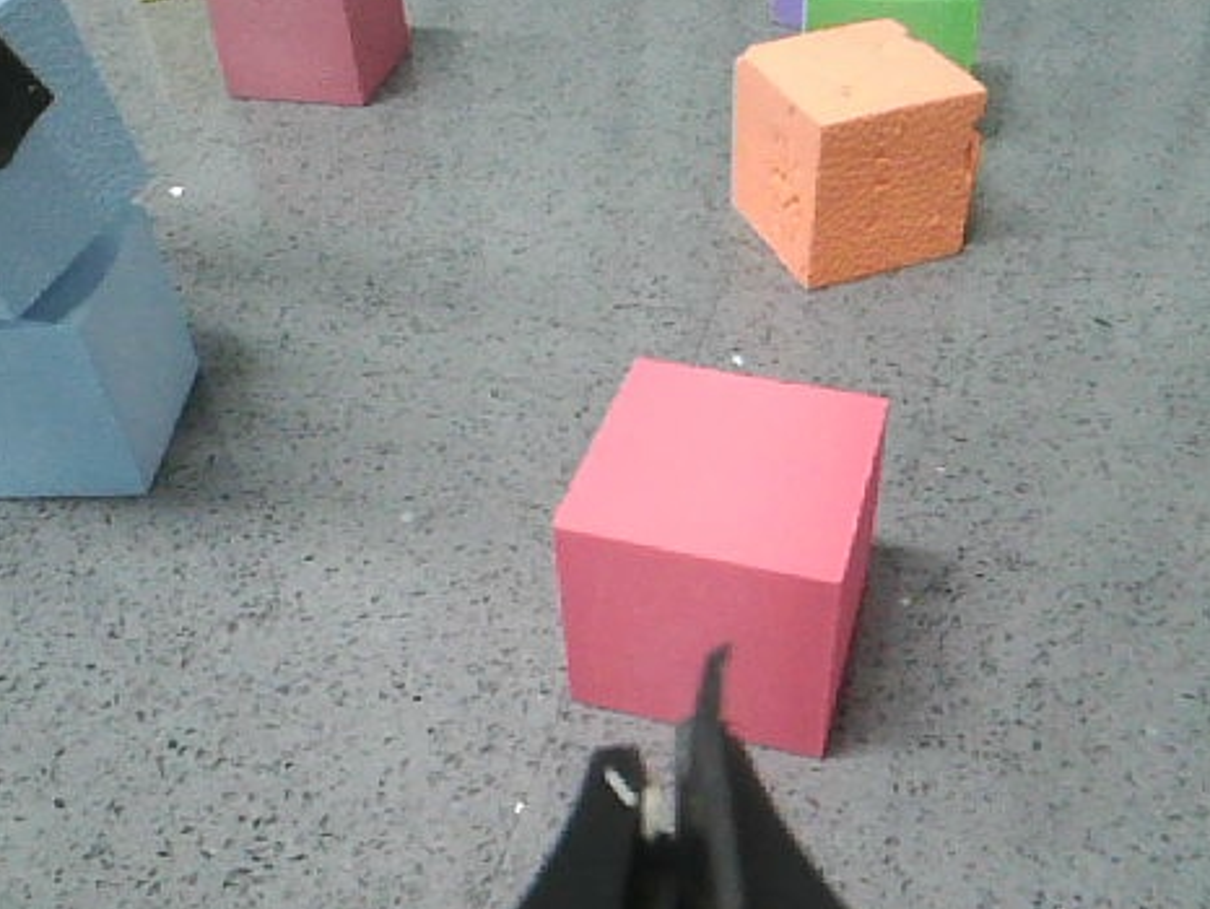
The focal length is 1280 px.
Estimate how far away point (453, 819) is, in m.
0.284
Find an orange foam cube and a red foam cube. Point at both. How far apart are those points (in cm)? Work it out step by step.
Orange foam cube: at (858, 144), depth ~ 39.9 cm
Red foam cube: at (715, 515), depth ~ 26.7 cm
Difference in the image plane ~ 12.4 cm
Depth difference = 39.9 - 26.7 = 13.2 cm
Straight-line distance = sqrt(difference in the image plane**2 + depth difference**2) = sqrt(12.4**2 + 13.2**2) = 18.1 cm
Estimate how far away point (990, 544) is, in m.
0.341
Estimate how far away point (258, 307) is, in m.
0.432
